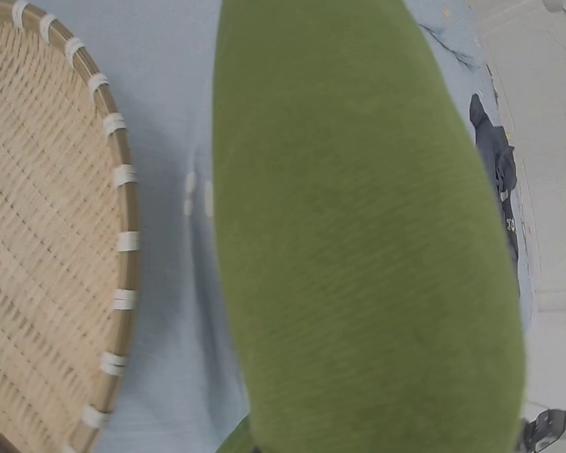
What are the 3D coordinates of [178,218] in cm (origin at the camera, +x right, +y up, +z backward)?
(-7.9, 0.6, -19.8)

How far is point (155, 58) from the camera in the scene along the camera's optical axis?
0.667ft

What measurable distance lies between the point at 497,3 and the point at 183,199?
159.2 cm

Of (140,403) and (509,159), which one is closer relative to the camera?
(140,403)

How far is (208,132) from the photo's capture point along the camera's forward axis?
0.22 metres

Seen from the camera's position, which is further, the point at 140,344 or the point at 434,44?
the point at 434,44

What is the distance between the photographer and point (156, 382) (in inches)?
6.81

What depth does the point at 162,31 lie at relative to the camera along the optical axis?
208 mm

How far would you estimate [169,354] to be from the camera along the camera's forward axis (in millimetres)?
181

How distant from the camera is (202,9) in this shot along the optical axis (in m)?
0.23

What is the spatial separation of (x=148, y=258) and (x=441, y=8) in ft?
2.73

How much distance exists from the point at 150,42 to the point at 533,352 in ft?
4.31

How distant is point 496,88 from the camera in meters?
0.81

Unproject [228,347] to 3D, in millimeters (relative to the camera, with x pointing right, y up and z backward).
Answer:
(-47, -95, -203)

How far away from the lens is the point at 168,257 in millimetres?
191

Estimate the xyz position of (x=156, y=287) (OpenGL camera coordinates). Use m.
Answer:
(-0.092, -0.043, -0.185)

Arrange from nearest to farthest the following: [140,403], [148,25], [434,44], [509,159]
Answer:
[140,403], [148,25], [434,44], [509,159]

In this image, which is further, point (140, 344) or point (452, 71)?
point (452, 71)

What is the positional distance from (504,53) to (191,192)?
1373mm

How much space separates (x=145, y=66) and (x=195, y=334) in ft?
0.72

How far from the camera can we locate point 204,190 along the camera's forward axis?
20.9cm

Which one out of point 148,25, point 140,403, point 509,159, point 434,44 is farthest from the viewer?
point 509,159

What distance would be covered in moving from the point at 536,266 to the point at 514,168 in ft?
1.28
